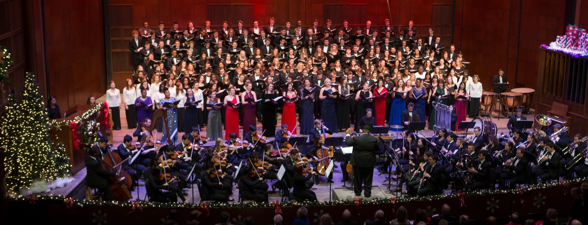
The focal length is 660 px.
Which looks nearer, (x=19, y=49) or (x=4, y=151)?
(x=4, y=151)

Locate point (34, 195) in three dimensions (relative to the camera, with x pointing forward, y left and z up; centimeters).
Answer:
(962, 376, -120)

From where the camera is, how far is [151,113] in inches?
567

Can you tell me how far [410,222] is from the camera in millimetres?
9734

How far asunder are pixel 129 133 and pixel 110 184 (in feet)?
14.4

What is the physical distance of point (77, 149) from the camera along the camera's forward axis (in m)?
11.8

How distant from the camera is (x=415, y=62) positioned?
698 inches

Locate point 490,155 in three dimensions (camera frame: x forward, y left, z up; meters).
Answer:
(11.41, -3.37, -0.74)

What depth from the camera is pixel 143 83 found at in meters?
14.6

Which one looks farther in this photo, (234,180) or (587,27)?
(587,27)

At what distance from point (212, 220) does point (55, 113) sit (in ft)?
16.8

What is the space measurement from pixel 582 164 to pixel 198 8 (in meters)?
12.1

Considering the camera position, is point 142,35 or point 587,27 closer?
point 587,27

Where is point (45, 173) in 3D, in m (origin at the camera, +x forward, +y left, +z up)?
(10.56, 3.95, -0.97)

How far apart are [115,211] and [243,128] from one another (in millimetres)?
5284

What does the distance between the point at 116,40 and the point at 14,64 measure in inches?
260

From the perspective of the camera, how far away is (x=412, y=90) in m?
15.0

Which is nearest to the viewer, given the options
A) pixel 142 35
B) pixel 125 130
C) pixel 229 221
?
pixel 229 221

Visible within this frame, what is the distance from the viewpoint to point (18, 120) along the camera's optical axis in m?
10.2

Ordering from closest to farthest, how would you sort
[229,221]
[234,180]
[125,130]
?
[229,221] < [234,180] < [125,130]

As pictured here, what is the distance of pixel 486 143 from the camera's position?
40.5 feet

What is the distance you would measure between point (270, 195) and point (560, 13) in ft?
32.4

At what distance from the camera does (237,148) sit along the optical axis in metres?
11.7
